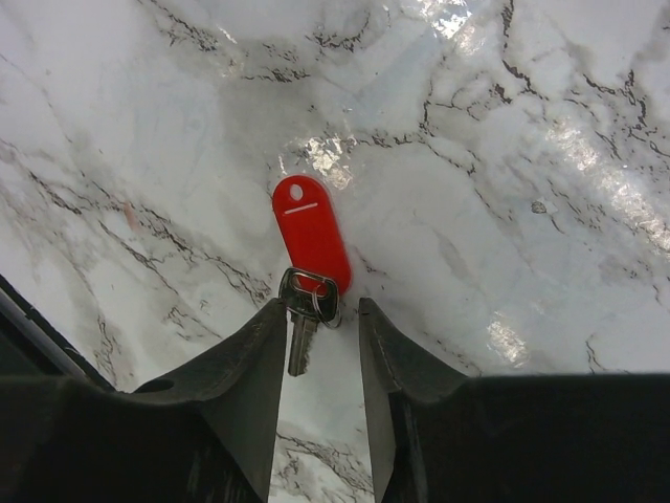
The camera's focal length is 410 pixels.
(1) Along the viewing direction, how far away is the point at (563, 415)? A rough figure will do.
Solution: 3 cm
(2) Report the depth value at the point at (246, 221).
Options: 5 cm | 16 cm | 9 cm
Solution: 16 cm
(3) Is the point at (476, 373) or is the point at (106, 375) the farther one from the camera?
Options: the point at (106, 375) | the point at (476, 373)
Solution: the point at (106, 375)
(4) I want to know how far the point at (464, 331) is from the camera.
Options: 15 cm | 8 cm
Solution: 15 cm
(5) How far away does the point at (515, 348) sit from the point where this was shot?
Options: 15 cm | 31 cm
Solution: 15 cm
(6) The point at (107, 19) is less than 20 cm from camera, true?
Options: No | Yes
Solution: Yes
(7) What's the spatial distance between the point at (515, 348) and the point at (563, 415)?
Options: 3 cm | 6 cm | 1 cm | 13 cm
Solution: 13 cm
